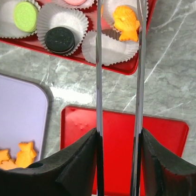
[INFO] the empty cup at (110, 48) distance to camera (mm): 310
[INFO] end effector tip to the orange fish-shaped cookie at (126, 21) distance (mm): 197
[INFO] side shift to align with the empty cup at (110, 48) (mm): left by 23
